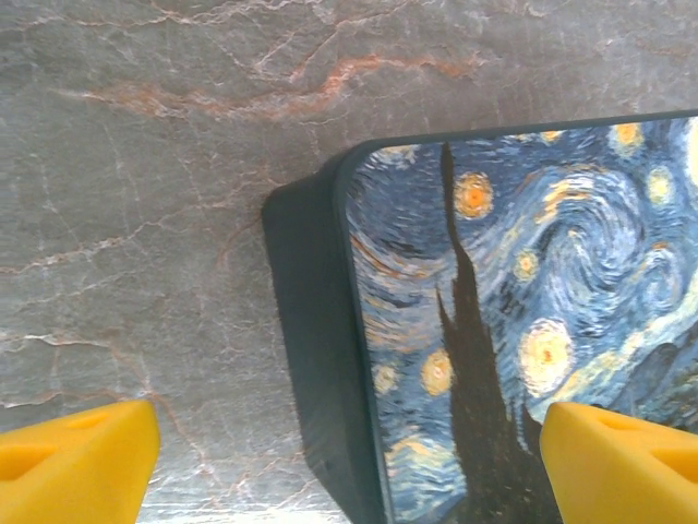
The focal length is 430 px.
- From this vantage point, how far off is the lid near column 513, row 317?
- ~12.2 cm
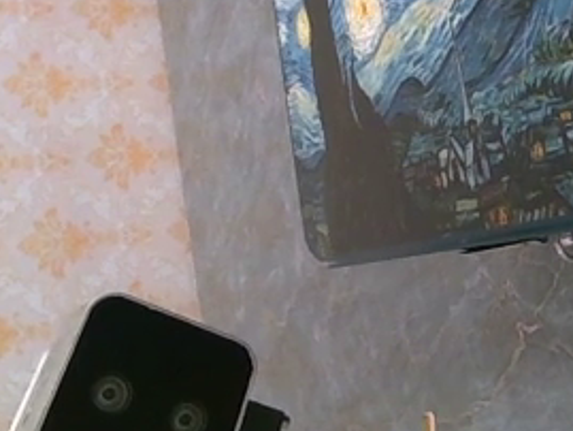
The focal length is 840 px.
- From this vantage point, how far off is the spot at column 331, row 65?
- ~22.4 cm
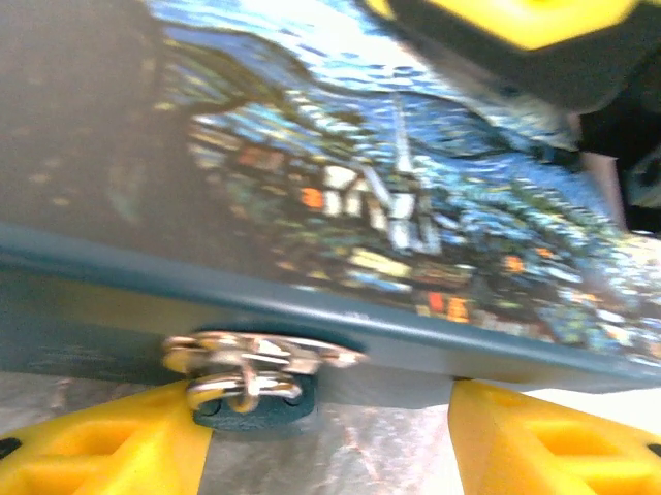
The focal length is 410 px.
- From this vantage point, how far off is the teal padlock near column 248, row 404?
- ~7.3 cm
